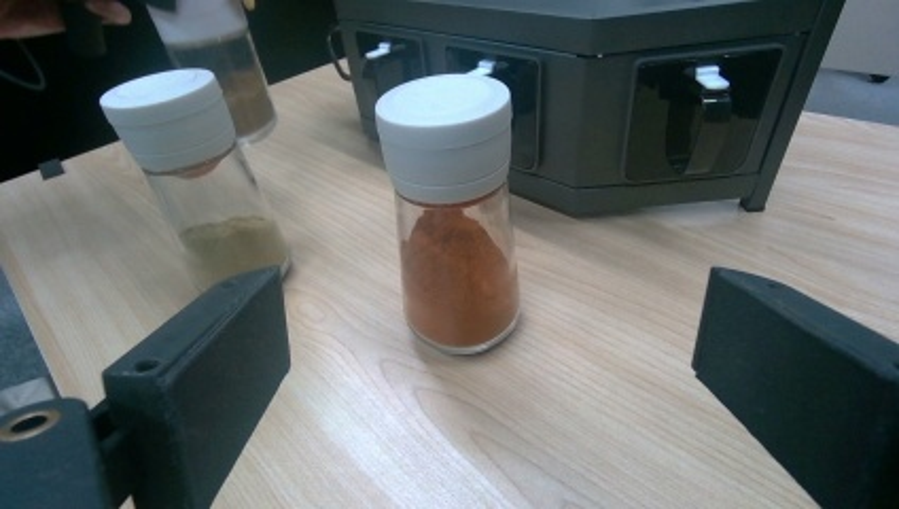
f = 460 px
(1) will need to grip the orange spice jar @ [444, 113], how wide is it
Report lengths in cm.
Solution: Maybe 5.3 cm.
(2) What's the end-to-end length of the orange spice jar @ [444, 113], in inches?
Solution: I'd say 5.6 in.
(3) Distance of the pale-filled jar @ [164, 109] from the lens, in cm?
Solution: Approximately 23.1 cm.
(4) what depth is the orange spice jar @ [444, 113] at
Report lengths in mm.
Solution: Estimated at 185 mm.
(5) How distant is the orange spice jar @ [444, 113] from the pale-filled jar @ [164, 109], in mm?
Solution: roughly 150 mm
